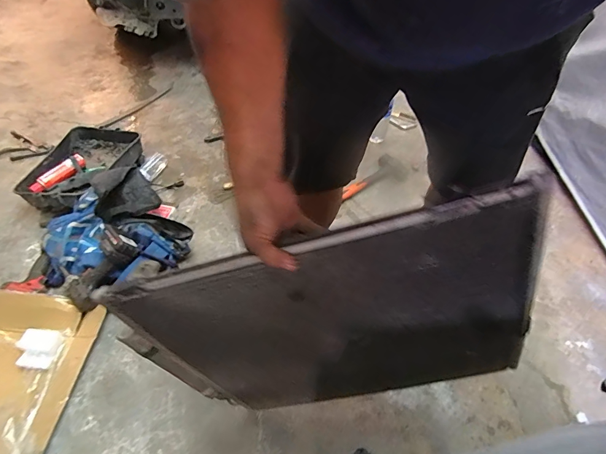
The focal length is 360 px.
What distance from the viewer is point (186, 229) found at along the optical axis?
1141mm

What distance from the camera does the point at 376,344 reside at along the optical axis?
0.70 metres

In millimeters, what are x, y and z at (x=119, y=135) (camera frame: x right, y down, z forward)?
(-715, -357, 1418)

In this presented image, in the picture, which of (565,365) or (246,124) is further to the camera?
(565,365)

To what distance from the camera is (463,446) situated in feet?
2.80

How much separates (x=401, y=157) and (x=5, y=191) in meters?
1.48

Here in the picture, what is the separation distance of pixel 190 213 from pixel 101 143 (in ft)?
1.57

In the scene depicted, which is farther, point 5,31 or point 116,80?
point 5,31

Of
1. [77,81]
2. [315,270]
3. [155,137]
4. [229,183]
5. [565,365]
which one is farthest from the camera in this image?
[77,81]

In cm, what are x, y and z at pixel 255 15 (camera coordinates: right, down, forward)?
(-5.1, -22.7, 38.9)

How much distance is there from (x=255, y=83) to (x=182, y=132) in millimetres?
1261

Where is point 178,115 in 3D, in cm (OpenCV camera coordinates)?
(-55.9, -50.2, 164.2)

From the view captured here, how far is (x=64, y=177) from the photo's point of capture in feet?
4.15

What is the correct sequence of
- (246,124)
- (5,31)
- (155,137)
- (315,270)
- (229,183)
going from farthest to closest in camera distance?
(5,31), (155,137), (229,183), (315,270), (246,124)

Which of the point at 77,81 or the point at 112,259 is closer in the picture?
the point at 112,259

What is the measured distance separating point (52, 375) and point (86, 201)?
0.49m

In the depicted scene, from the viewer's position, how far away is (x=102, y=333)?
0.99 m

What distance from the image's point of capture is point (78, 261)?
42.32 inches

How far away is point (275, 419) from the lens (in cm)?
88.2

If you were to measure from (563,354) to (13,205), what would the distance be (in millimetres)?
1801

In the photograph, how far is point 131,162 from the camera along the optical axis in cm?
133.2

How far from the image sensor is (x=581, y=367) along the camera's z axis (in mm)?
987

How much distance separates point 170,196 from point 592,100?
1495mm
